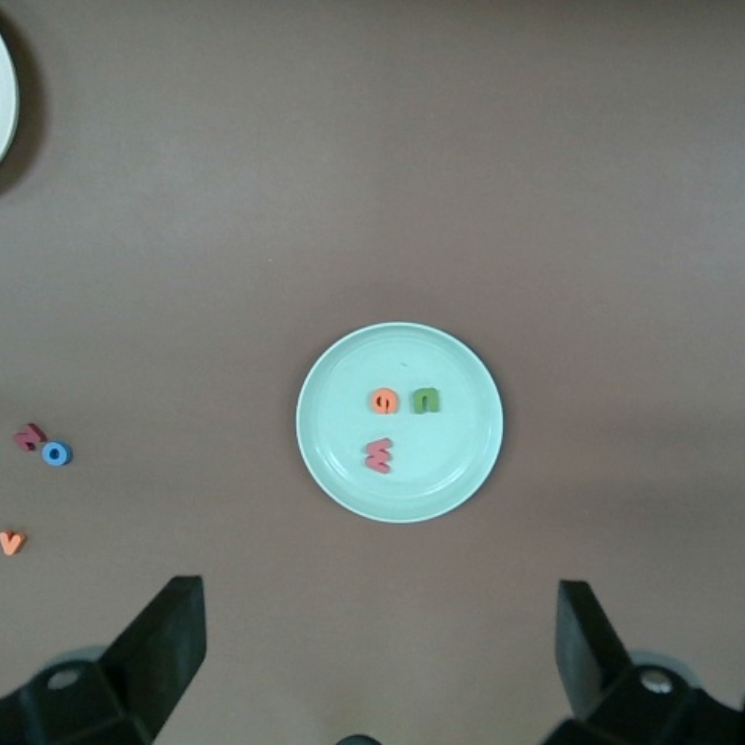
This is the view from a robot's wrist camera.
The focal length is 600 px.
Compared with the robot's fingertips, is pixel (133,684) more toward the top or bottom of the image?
bottom

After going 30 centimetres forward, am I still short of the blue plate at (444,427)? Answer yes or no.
yes

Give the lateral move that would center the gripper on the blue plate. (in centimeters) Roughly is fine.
right: 3 centimetres

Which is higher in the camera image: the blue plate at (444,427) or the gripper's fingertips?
the blue plate at (444,427)

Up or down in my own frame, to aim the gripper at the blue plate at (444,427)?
down

